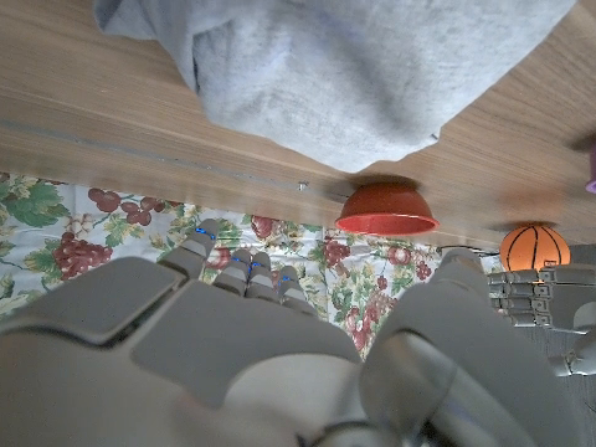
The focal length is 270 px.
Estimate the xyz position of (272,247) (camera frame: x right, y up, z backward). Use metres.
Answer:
(-0.065, -0.059, -0.721)

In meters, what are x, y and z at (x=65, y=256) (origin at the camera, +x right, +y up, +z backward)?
(-0.452, -0.060, -0.555)

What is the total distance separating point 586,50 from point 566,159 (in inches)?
6.91

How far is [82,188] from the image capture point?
58.2cm

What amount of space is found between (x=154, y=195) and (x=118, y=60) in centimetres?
41.5

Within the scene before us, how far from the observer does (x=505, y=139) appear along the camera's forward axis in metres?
0.27

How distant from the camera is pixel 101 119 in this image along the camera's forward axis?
309 mm

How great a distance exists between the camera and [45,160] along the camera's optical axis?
0.45 meters

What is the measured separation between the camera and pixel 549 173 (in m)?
0.33

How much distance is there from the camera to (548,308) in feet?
1.29

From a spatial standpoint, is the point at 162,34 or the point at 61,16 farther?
the point at 61,16

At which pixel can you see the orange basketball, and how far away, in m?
[535,246], 0.519 m

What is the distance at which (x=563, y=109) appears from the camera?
21.7cm

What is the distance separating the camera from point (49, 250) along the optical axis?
547 mm

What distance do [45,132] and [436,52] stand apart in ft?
1.43

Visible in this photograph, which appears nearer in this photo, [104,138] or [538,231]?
[104,138]

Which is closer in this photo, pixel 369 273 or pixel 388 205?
pixel 388 205

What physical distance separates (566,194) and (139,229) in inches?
30.56
